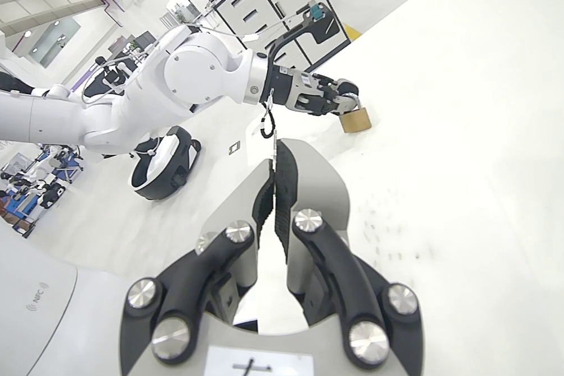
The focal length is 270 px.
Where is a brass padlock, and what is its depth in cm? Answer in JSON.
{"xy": [354, 120], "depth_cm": 43.7}
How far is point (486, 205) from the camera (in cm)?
26.0
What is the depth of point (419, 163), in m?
0.337
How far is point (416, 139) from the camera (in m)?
0.361
